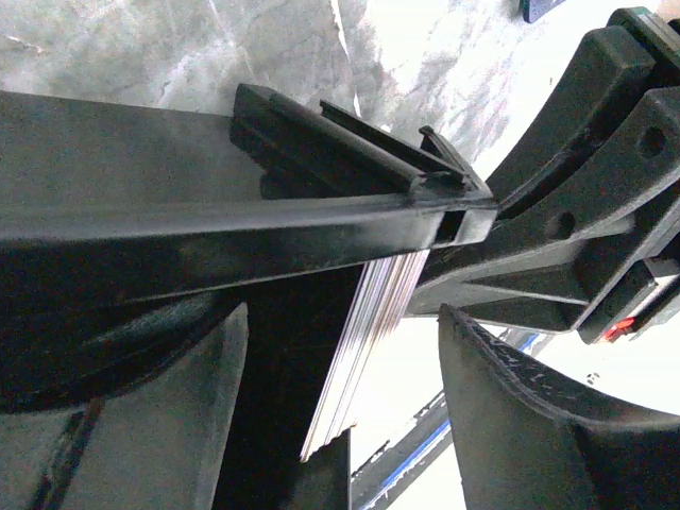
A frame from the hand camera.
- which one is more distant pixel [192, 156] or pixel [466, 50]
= pixel [466, 50]
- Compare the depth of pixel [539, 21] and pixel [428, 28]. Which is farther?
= pixel [539, 21]
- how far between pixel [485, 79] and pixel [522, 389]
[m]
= 0.156
